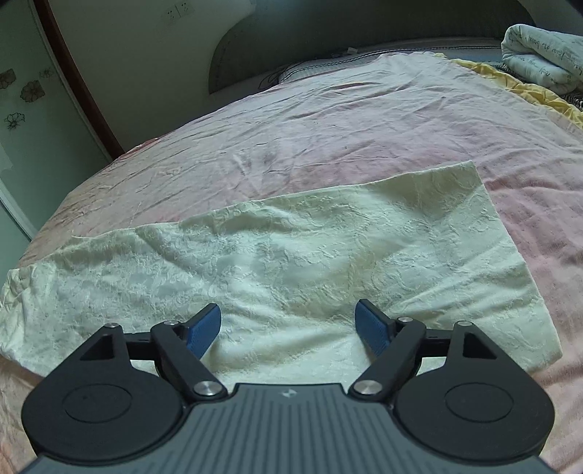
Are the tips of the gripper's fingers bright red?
No, the fingertips are blue.
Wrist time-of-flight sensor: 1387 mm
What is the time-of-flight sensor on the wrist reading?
1387 mm
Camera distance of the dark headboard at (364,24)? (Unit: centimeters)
94.1 centimetres
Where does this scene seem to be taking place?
It looks like a bedroom, with the camera looking across a bed.
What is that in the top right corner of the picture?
It is a folded, pale patterned cloth that looks like a blanket or towel.
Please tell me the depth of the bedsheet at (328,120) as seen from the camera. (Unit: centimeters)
34.5 centimetres
